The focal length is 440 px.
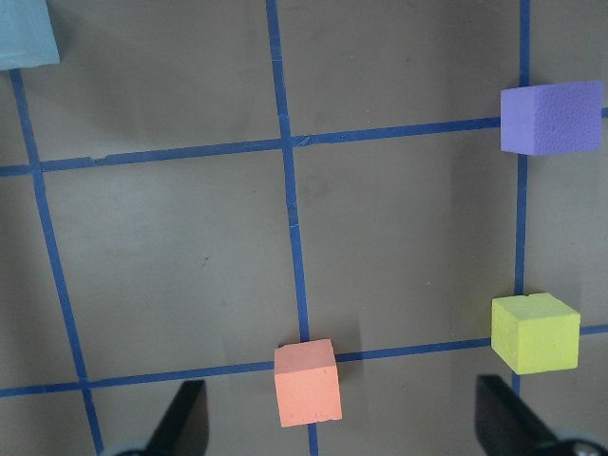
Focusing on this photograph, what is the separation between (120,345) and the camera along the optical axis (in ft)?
1.558

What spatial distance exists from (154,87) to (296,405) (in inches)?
13.17

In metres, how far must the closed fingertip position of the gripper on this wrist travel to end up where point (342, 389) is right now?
0.361

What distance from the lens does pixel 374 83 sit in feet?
1.392

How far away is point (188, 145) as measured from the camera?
430 millimetres

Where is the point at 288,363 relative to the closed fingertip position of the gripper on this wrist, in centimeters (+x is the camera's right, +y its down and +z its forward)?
(-3.0, 7.8, 28.4)

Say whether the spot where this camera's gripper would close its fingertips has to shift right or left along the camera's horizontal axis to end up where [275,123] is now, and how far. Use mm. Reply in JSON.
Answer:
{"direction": "left", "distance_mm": 42}

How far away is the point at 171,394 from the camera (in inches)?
19.34

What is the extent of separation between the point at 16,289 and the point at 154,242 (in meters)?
0.153

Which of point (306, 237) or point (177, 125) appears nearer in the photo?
point (177, 125)

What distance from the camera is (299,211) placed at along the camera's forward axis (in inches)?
17.71

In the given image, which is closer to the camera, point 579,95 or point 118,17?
point 579,95

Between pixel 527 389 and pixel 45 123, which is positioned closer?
pixel 45 123

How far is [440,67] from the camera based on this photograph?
0.424 metres

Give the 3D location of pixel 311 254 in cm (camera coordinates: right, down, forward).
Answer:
(0.5, 2.7, 46.1)

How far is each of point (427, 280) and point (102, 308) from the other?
1.136 feet

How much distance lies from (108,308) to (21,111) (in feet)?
0.689

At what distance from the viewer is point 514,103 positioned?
0.407 meters

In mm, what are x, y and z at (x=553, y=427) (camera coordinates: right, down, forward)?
(294, 237, 522)

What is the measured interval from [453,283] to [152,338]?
32.9 centimetres

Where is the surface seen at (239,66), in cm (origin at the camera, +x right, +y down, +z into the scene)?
(-6.2, -15.2, 41.6)

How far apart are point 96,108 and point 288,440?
0.411 metres

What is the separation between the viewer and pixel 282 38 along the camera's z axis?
1.350 feet

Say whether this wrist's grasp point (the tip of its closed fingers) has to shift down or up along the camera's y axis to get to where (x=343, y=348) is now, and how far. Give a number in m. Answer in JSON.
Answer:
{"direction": "down", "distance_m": 0.075}

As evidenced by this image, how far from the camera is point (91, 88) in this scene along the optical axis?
41.5 centimetres

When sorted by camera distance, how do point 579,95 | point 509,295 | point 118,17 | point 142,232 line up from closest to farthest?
point 579,95 → point 118,17 → point 142,232 → point 509,295

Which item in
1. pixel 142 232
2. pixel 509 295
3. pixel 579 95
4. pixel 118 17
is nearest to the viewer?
pixel 579 95
